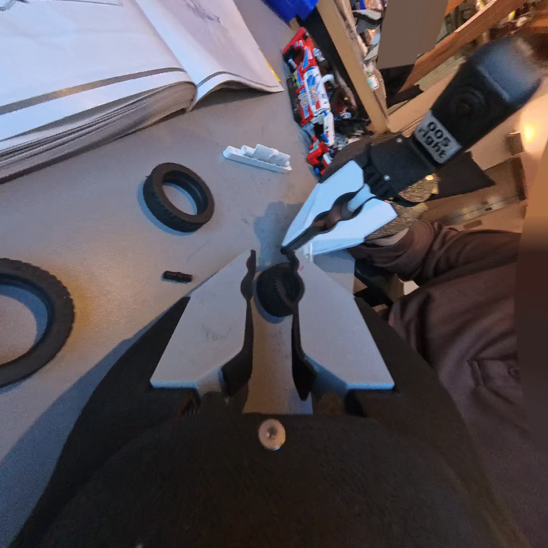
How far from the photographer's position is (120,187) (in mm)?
131

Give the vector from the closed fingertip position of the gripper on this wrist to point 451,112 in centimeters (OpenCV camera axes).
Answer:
(13.0, -10.3, 1.5)

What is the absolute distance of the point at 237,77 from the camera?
0.21 m

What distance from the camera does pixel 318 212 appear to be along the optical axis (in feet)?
0.62

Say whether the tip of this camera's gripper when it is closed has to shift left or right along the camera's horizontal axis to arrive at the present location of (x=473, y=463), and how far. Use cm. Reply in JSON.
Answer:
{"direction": "right", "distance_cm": 4.3}

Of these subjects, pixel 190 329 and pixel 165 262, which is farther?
pixel 165 262

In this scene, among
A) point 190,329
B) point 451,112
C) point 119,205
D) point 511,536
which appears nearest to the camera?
point 511,536

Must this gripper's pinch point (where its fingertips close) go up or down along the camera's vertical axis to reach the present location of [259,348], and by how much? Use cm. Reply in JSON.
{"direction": "down", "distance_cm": 7.0}

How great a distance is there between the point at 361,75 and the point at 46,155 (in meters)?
0.79

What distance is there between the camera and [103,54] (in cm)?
10.9

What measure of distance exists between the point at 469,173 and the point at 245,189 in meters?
1.39

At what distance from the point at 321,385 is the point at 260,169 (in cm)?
23.0

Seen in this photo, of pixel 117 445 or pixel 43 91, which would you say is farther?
pixel 43 91

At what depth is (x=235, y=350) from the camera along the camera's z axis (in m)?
0.07

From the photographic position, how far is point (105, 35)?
0.11 m

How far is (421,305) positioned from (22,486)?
0.41 metres

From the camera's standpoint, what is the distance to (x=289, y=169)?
0.28m

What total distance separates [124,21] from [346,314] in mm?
184

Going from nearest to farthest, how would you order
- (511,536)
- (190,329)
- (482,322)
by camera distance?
(511,536)
(190,329)
(482,322)

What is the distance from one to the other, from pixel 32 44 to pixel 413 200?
0.809ft

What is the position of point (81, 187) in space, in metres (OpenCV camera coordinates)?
(-0.098, -0.044, 0.116)

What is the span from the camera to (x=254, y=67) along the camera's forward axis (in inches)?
11.99

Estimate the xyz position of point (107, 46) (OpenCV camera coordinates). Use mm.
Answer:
(-80, -110, 111)

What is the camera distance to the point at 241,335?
0.255ft

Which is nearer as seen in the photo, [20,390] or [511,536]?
[511,536]

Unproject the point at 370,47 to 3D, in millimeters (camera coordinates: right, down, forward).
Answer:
(312, -736, 747)

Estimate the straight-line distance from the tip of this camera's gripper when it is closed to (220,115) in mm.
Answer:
164
